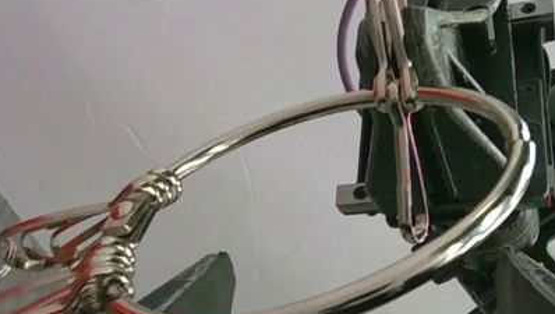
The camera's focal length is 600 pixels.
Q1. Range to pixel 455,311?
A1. Its depth is about 807 mm.

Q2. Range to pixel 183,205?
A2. Its depth is about 850 mm.

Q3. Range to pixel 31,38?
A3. Its depth is about 882 mm.

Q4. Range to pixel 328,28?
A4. Its depth is about 841 mm.

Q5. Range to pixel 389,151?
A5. Its depth is about 178 mm.

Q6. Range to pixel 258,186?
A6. Its depth is about 843 mm.

